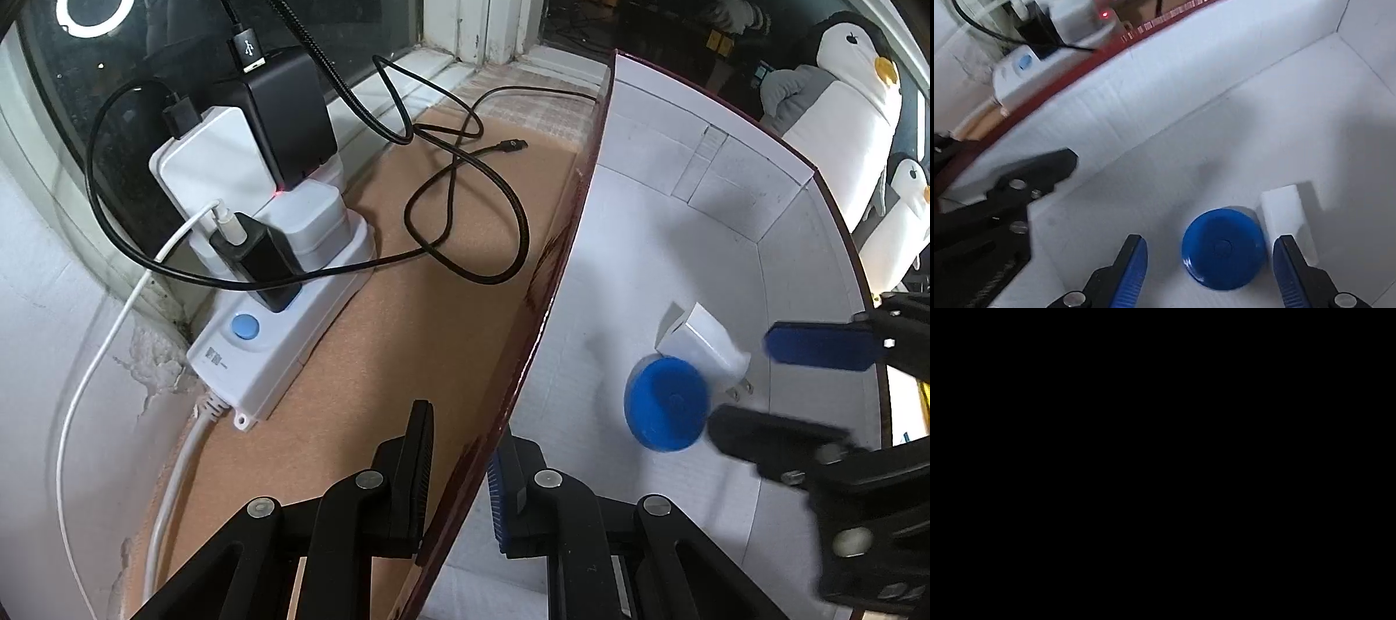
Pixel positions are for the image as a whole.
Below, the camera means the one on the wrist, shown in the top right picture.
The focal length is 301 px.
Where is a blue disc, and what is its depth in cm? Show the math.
Pixel: (1222, 249)
Edges: (1216, 209), (1231, 291)
Span in pixels = sqrt((1231 - 1216)**2 + (291 - 209)**2) = 83 px
True span ~ 5.0 cm
Distance = focal length * true span / span in pixels = 301 * 5.0 / 83 = 18.1 cm
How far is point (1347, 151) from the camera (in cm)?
20.0
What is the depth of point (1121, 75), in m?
0.131
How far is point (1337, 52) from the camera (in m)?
0.228
